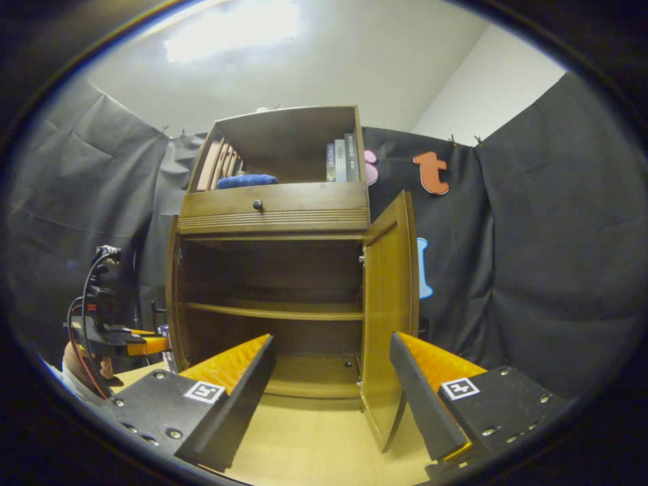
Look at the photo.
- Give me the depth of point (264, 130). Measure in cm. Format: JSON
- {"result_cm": 82.2}
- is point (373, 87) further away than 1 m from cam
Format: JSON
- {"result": true}
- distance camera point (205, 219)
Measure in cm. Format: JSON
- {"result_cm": 55.1}
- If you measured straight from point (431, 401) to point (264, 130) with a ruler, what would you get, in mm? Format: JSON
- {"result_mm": 1044}
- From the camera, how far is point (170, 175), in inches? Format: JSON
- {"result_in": 36.0}
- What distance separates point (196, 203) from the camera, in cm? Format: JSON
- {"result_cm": 56.7}
